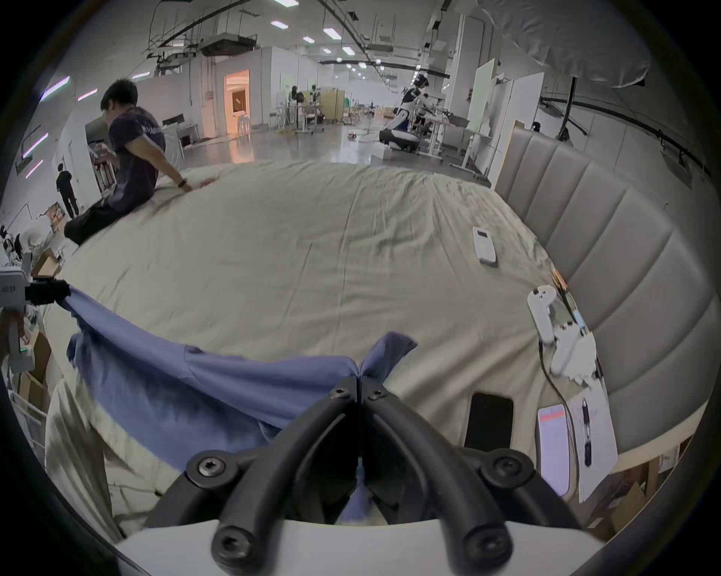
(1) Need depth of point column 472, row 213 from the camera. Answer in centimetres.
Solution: I'd estimate 59.3 centimetres.
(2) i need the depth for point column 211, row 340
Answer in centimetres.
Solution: I'd estimate 25.5 centimetres.
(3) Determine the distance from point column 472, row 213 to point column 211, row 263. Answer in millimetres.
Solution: 717 millimetres
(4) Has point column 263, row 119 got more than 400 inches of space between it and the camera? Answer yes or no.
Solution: no
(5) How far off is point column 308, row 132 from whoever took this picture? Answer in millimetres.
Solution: I'd estimate 4170 millimetres.
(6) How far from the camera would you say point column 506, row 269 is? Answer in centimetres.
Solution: Roughly 42.1 centimetres.
